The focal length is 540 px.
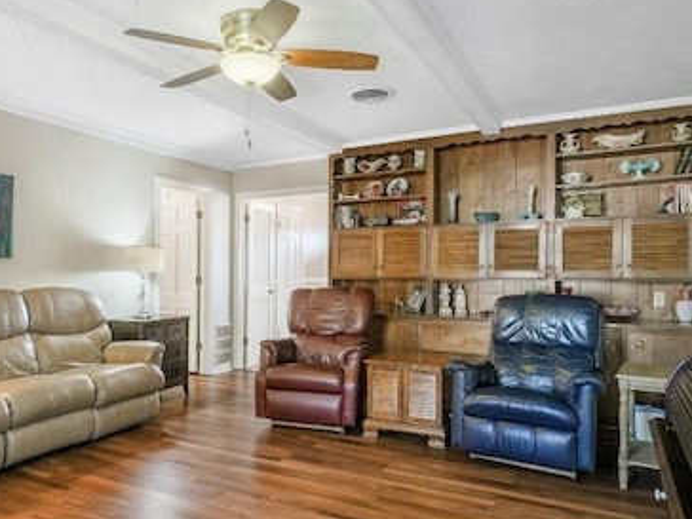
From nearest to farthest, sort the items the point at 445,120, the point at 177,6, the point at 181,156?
the point at 177,6 < the point at 445,120 < the point at 181,156

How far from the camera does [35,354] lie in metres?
3.79

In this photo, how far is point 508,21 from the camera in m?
2.99

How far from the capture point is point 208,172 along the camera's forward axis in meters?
6.13

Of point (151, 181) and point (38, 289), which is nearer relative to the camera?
point (38, 289)

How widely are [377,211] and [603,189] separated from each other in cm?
193

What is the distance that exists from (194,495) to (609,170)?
158 inches

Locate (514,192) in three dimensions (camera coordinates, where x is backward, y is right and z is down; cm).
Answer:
(-497, 144, -58)

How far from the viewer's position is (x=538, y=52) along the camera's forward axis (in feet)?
11.1

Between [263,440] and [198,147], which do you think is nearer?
[263,440]

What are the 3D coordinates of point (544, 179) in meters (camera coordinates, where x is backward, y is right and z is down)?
(-4.85, 1.65, -0.67)

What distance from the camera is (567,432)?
3.41 meters

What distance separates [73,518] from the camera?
255 cm

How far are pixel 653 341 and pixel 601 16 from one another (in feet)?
7.74

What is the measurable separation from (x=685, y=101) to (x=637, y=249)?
112cm

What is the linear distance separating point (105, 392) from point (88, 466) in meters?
0.55

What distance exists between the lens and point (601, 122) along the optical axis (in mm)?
4552

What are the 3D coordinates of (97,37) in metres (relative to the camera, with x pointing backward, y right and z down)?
(-2.81, -1.35, -1.21)

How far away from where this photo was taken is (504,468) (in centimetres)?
356

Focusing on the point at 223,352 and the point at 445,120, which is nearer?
the point at 445,120

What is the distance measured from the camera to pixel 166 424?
4189 mm

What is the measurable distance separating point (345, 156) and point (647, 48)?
2.75 metres

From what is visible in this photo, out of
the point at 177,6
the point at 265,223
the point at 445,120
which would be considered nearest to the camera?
the point at 177,6
